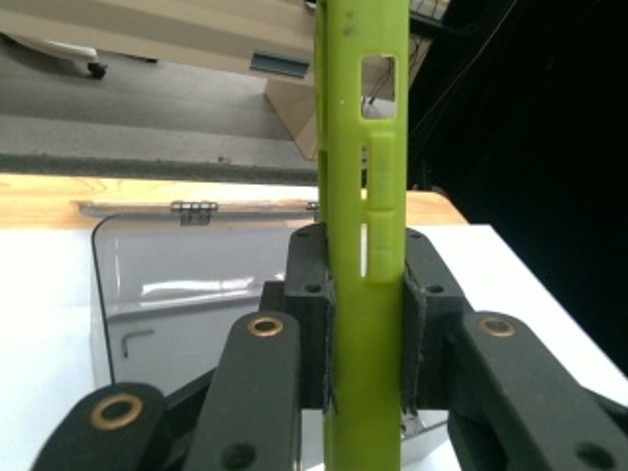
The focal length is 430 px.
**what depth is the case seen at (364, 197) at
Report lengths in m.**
Approximately 0.087 metres.

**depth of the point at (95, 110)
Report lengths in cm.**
Depth: 155.7 centimetres.

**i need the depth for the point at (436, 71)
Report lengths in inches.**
The depth is 52.9 inches.

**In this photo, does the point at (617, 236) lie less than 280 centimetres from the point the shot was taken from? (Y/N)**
Y.

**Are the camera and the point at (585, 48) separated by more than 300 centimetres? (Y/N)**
N.

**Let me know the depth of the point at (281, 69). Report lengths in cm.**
146.9 centimetres from the camera.

